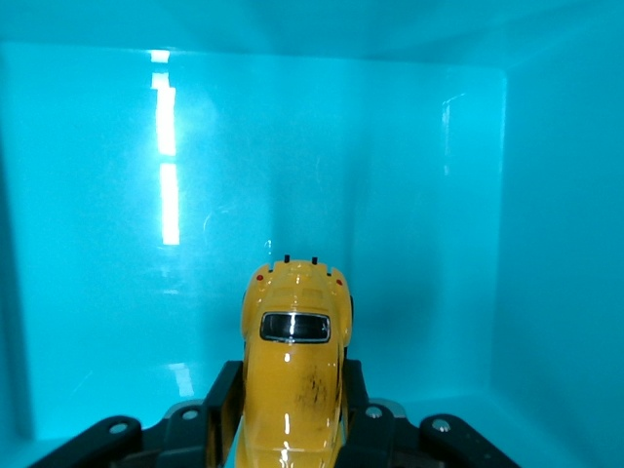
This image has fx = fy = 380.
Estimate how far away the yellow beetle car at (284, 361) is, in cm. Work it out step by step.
True span ≈ 3.7 cm
Edges: (244, 360), (341, 364)
Span in the image = √((341 − 244)² + (364 − 360)²) = 97 px
Depth = focal length × true span / span in the image = 380 × 3.7 / 97 = 14.5 cm
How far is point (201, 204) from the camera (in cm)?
21.6
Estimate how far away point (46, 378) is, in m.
0.214
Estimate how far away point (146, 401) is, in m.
0.224
